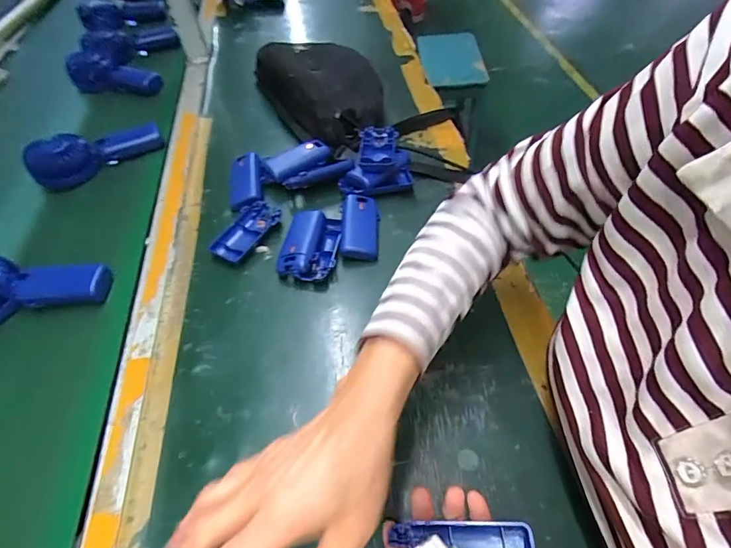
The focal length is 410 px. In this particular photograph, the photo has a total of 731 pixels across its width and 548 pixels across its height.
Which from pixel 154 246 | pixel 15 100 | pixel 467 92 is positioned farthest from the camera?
pixel 467 92

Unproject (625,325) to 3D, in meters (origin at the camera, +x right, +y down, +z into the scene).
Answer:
(0.161, 0.032, 0.252)

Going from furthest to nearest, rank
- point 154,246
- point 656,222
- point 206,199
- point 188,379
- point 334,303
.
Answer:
1. point 206,199
2. point 154,246
3. point 334,303
4. point 188,379
5. point 656,222

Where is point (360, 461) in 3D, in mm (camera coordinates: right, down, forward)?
(-3, 101, 218)

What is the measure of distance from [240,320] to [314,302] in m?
0.081

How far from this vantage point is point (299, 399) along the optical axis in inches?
14.66

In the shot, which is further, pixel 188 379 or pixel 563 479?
pixel 188 379

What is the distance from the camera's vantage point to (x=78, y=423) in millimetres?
521

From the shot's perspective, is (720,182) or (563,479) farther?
(563,479)

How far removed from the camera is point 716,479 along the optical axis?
19.5 cm

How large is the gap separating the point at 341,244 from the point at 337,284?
4.5 cm

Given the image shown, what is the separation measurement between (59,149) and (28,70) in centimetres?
46.2

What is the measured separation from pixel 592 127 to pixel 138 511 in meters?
0.434

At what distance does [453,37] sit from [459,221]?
1.838 m

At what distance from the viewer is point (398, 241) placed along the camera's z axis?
49.9 cm

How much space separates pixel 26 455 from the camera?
1.568 feet

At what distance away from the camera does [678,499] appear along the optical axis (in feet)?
0.676

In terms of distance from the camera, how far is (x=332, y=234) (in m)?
0.497

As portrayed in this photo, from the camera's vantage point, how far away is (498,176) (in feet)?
1.050

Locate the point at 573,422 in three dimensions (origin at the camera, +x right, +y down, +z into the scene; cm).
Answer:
(13.4, 9.6, 26.2)

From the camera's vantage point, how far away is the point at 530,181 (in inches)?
11.45

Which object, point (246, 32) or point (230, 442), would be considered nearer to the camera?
point (230, 442)
